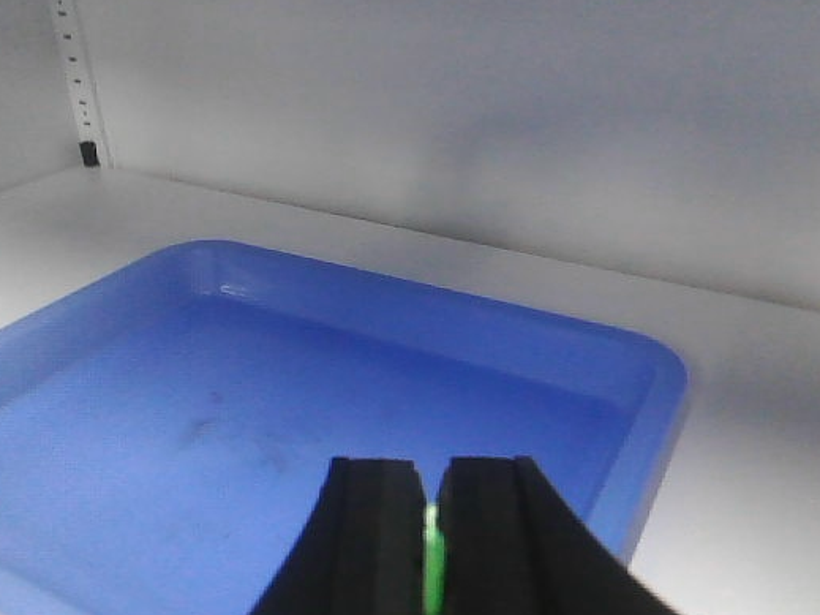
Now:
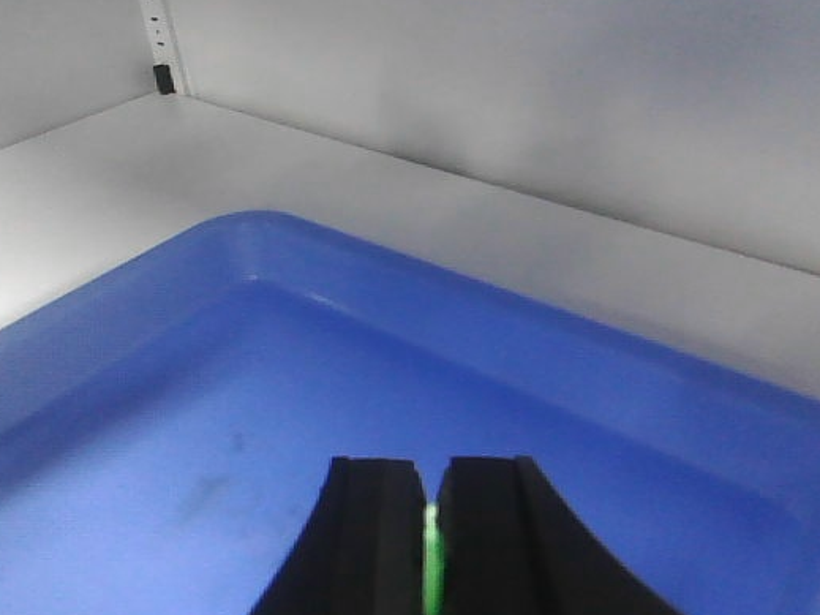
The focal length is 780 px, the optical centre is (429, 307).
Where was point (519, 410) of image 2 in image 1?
[428, 365]
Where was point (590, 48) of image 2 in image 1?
[460, 117]
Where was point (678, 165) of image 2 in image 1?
[530, 202]
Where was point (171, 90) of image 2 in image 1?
[96, 163]
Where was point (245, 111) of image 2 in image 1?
[168, 178]
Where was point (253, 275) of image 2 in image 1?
[205, 291]
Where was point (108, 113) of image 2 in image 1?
[39, 181]
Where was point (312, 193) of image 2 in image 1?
[240, 236]
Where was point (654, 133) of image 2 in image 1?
[512, 179]
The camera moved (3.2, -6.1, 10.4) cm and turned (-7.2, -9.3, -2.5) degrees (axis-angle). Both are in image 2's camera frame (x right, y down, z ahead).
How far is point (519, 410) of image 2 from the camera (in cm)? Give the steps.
Same point in image 1: (428, 365)
Lens distortion: small
Corrected for the turn = (428, 365) rotated by (7.2, 9.3, 2.5) degrees = (555, 269)
Parallax in y = 269 − 410 = -141 px
Pixels from centre = 269 − 307 = -38 px
Depth = (focal length × move down − pixels from centre × move ahead) ÷ parallax = (780 × (-6.1) − (-38) × 10.4) ÷ (-141) = (-4758 − (-395.2)) ÷ (-141) = -4362.8 ÷ (-141) = 30.9 cm
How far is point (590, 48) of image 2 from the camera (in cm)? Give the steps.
Same point in image 1: (460, 117)
Lens distortion: small
Corrected for the turn = (460, 117) rotated by (7.2, 9.3, 2.5) degrees = (604, 8)
Parallax in y = 8 − 48 = -40 px
Pixels from centre = 8 − 307 = -299 px
Depth = (focal length × move down − pixels from centre × move ahead) ÷ parallax = (780 × (-6.1) − (-299) × 10.4) ÷ (-40) = (-4758 − (-3109.6)) ÷ (-40) = -1648.4 ÷ (-40) = 41.2 cm
